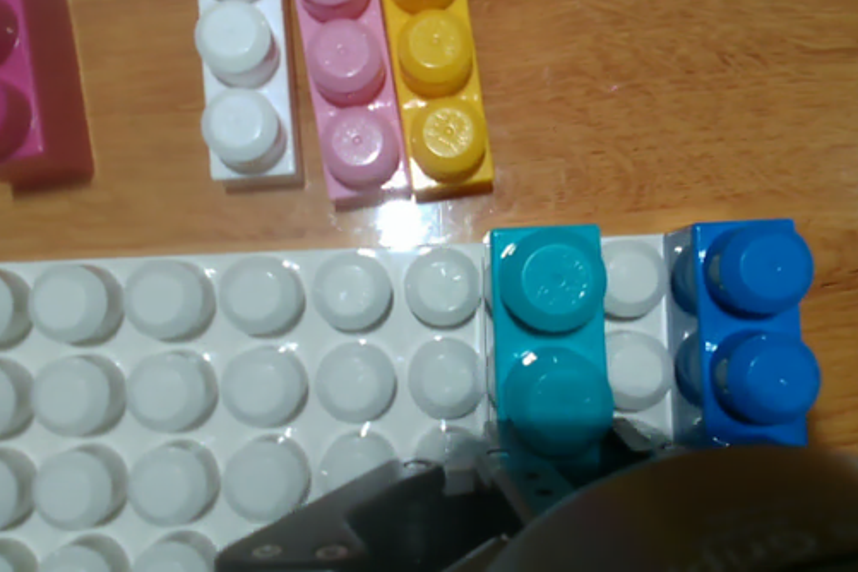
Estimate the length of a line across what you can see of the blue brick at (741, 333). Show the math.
Real span ≈ 4.0 cm
Endpoints: (671, 337), (798, 331)
Apparent span = sqrt((798 - 671)^2 + (337 - 331)^2) = 127 px
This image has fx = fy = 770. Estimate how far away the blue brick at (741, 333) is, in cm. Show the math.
Depth = focal length * real span / apparent span = 770 * 4.0 / 127 = 24.3 cm
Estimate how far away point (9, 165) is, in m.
0.27
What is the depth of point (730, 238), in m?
0.23
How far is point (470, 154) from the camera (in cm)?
26.9
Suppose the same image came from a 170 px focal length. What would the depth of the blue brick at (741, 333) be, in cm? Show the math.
Depth = focal length * real span / apparent span = 170 * 4.0 / 127 = 5.4 cm
